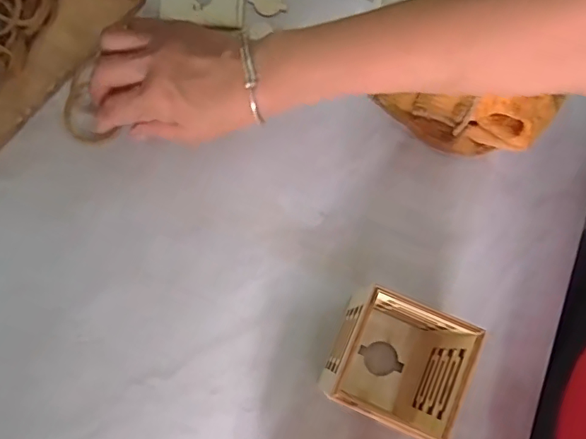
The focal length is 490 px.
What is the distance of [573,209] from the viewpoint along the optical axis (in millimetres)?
373

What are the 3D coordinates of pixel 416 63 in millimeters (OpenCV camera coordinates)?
(72, -91, 291)

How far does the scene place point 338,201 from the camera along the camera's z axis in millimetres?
370

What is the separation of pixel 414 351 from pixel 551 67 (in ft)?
0.64

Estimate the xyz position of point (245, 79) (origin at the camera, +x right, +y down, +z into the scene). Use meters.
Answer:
(-0.030, -0.088, 0.314)

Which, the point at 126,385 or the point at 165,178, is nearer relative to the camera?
the point at 126,385

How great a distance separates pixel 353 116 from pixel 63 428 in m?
0.30

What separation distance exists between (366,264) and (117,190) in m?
0.19

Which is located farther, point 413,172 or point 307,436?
point 413,172

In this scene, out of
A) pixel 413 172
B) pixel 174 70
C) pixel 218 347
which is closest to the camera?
pixel 174 70

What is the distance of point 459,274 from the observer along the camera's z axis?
14.16 inches

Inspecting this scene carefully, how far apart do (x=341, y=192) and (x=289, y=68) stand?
0.10 metres

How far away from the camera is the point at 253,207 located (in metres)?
0.37

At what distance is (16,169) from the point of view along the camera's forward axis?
0.37 m

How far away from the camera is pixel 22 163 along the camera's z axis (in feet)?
1.21

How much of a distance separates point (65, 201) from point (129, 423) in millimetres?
165

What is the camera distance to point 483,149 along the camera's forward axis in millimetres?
380

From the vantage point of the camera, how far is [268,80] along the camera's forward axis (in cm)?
31.2

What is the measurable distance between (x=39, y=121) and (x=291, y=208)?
205mm

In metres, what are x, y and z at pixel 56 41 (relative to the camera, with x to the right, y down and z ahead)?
(-0.182, -0.136, 0.382)

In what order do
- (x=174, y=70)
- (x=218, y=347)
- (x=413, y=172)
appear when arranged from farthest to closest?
(x=413, y=172) → (x=218, y=347) → (x=174, y=70)

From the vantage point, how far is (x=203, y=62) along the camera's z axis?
12.24 inches

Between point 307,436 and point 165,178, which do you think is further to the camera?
point 165,178
